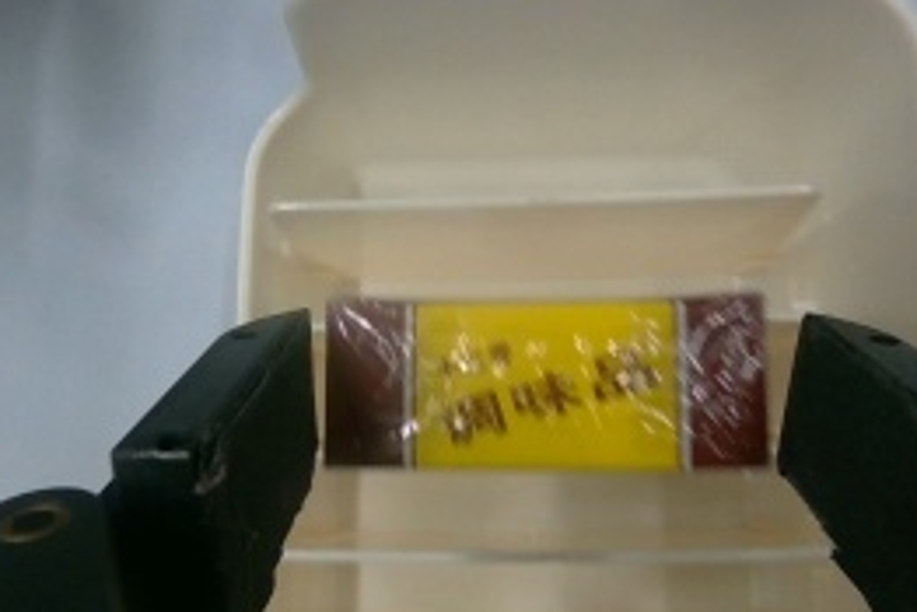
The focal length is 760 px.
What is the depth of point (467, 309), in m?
0.101
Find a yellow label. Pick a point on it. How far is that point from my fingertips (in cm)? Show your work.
Where the fingertips would meet: pixel (534, 375), depth: about 11.2 cm
Yellow label: pixel (544, 375), depth: about 10.0 cm
Forward = object depth - fingertip depth = 10.0 - 11.2 = -1.2 cm
Right of the fingertips: about 0.0 cm
Down from the fingertips: about -0.1 cm
Distance = sqrt(forward^2 + right^2 + down^2) = sqrt((-1.2)^2 + 0.0^2 + (-0.1)^2) = 1.2 cm
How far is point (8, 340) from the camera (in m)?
0.238
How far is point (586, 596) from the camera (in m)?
0.217
